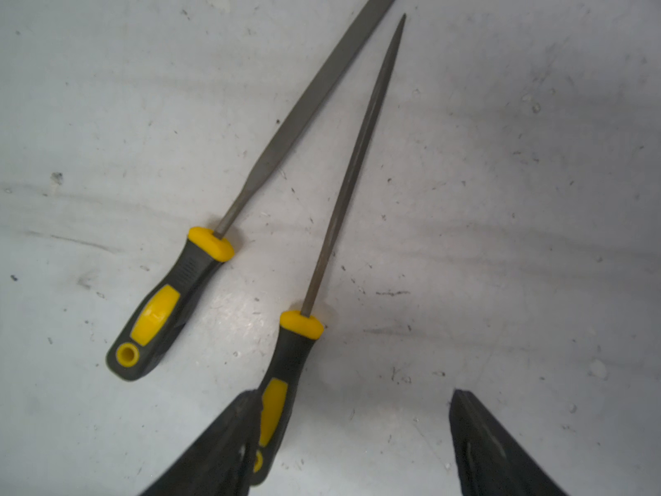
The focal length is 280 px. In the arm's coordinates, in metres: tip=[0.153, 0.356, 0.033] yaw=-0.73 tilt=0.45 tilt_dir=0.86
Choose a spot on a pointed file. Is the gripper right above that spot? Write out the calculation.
Pointed file: at (292, 356)
Going straight down, the gripper lands at: (359, 378)
Gap right in the image ≈ -0.024 m
Gap up in the image ≈ 0.013 m
Image right, in the arm's axes = (cos(yaw), sin(yaw)) = (cos(-0.73), sin(-0.73)) = (0.745, -0.667)
Image up, in the arm's axes = (-sin(yaw), cos(yaw)) = (0.667, 0.745)
Move = gap right · image right + gap up · image up = -0.024 · (0.745, -0.667) + 0.013 · (0.667, 0.745) = (-0.009, 0.026) m
Target = tip + move = (0.153, 0.356) + (-0.009, 0.026) = (0.144, 0.382) m
Distance to move = √((-0.009)² + 0.026²) = 0.028 m
Lined up (within 0.02 m)? 0.028 ≥ 0.02, so no
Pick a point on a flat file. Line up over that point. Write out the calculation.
Flat file: at (163, 309)
Going straight down, the gripper lands at: (359, 378)
Gap right in the image ≈ -0.071 m
Gap up in the image ≈ 0.029 m
Image right, in the arm's axes = (cos(yaw), sin(yaw)) = (cos(-0.73), sin(-0.73)) = (0.745, -0.667)
Image up, in the arm's axes = (-sin(yaw), cos(yaw)) = (0.667, 0.745)
Move = gap right · image right + gap up · image up = -0.071 · (0.745, -0.667) + 0.029 · (0.667, 0.745) = (-0.034, 0.069) m
Target = tip + move = (0.153, 0.356) + (-0.034, 0.069) = (0.119, 0.425) m
Distance to move = √((-0.034)² + 0.069²) = 0.077 m
Lined up to begin with (within 0.02 m)? 0.077 ≥ 0.02, so no
